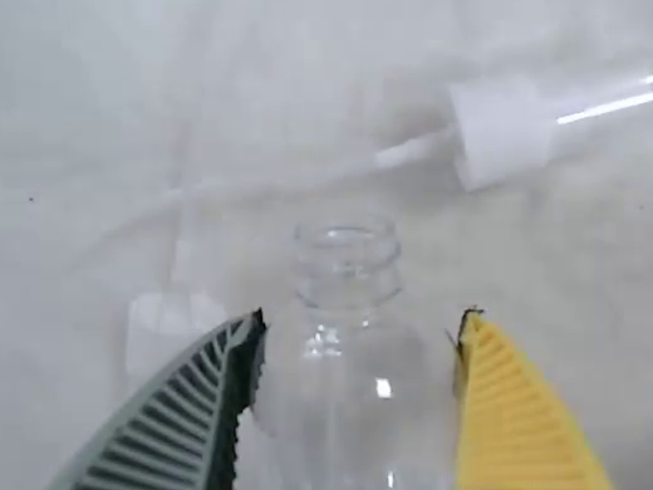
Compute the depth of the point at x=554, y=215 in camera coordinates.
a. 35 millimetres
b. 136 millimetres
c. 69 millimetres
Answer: b. 136 millimetres
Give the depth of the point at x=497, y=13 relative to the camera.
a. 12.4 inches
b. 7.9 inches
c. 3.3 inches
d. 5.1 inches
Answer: d. 5.1 inches
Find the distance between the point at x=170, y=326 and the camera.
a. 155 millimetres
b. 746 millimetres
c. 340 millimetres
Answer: a. 155 millimetres
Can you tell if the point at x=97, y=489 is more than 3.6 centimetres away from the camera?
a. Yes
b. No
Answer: a. Yes
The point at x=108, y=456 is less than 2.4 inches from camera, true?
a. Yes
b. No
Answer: b. No
